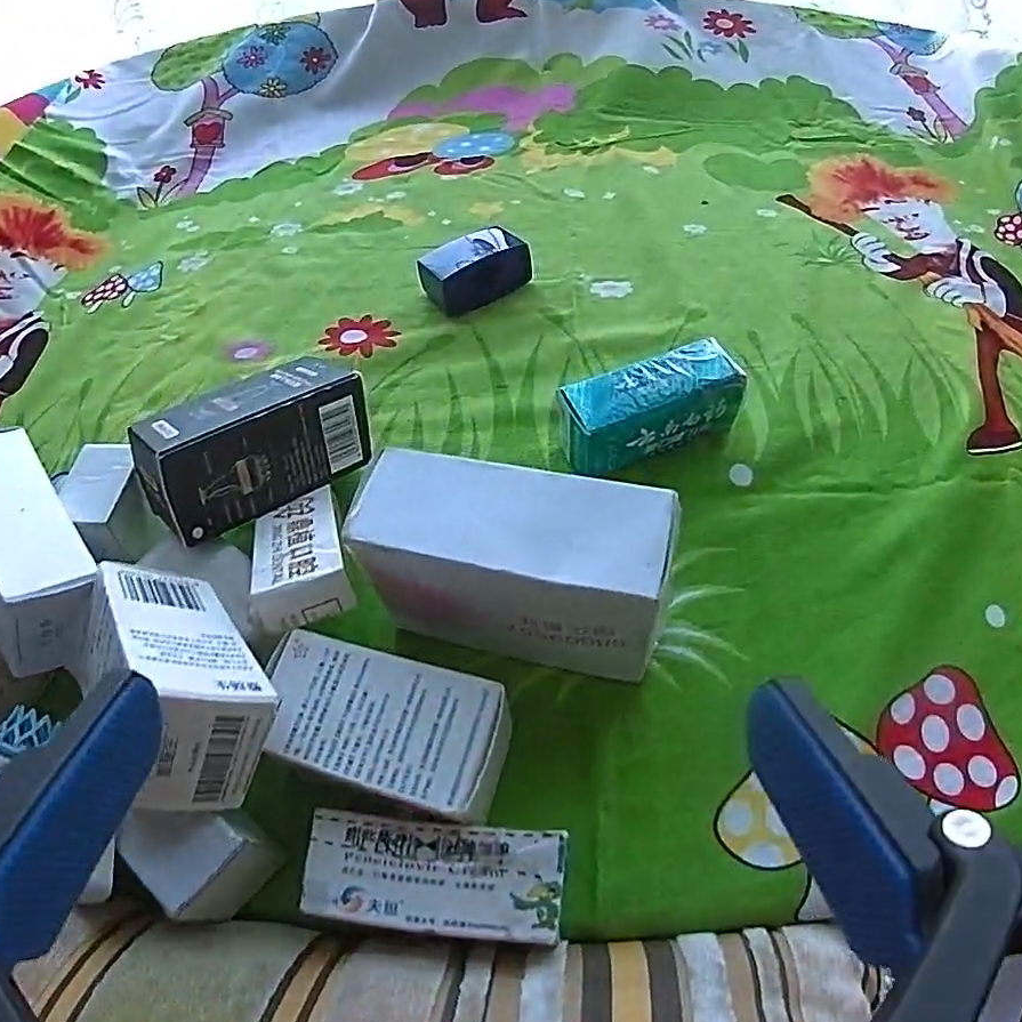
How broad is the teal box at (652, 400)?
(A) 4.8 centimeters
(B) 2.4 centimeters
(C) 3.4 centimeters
C
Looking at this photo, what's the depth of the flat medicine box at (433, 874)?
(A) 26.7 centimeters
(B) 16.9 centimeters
B
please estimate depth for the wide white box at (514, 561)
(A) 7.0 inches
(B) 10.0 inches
A
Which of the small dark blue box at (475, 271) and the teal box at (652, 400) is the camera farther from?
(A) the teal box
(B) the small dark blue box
B
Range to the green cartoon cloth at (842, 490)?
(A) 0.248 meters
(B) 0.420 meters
A
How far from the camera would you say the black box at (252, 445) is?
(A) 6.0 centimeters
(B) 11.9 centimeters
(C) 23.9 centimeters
C
